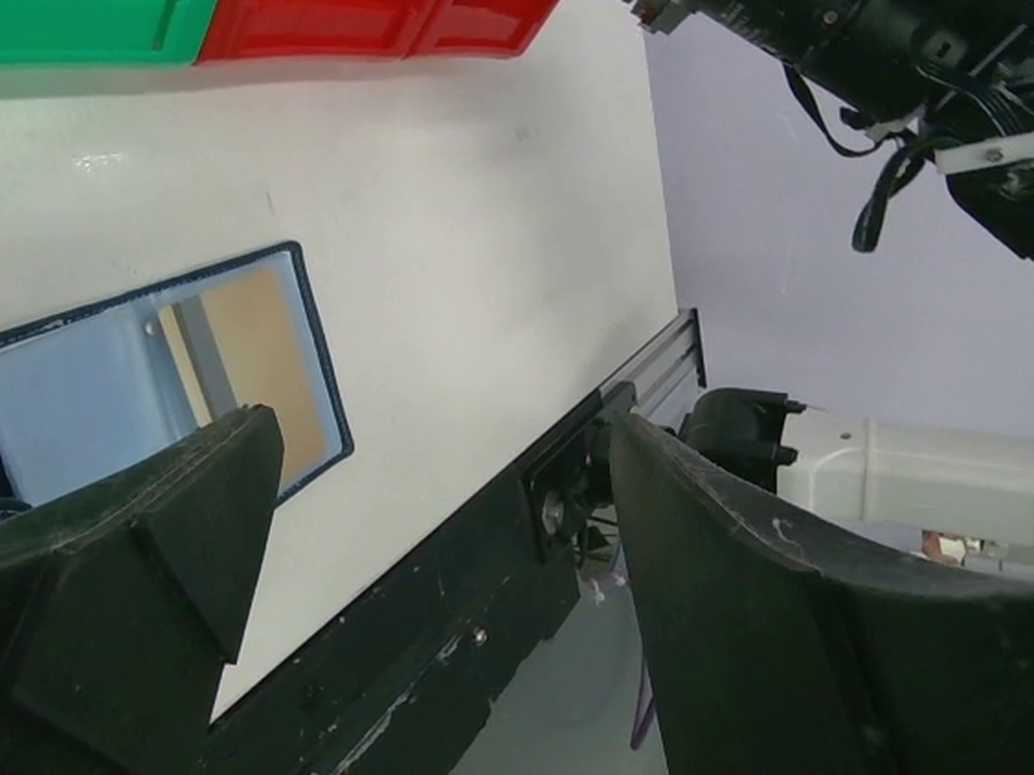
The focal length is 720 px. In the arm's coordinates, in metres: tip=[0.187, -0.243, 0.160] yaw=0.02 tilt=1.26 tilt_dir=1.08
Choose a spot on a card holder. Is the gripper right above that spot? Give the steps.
Card holder: pixel (35, 408)
Going straight down, the gripper lands at: (81, 410)
Error right in the image ≈ -0.015 m
Error up in the image ≈ 0.000 m
Image right, in the arm's axes = (cos(yaw), sin(yaw)) = (cos(0.02), sin(0.02)) = (1.000, 0.020)
Image up, in the arm's axes = (-sin(yaw), cos(yaw)) = (-0.020, 1.000)
Move = error right × image right + error up × image up = -0.015 × (1.000, 0.020) + 0.000 × (-0.020, 1.000) = (-0.015, 0.000) m
New position = tip + move = (0.187, -0.243) + (-0.015, 0.000) = (0.172, -0.243) m
Distance to move = √((-0.015)² + 0.000²) = 0.015 m
Lined up (within 0.02 m)? 0.015 < 0.02, so yes
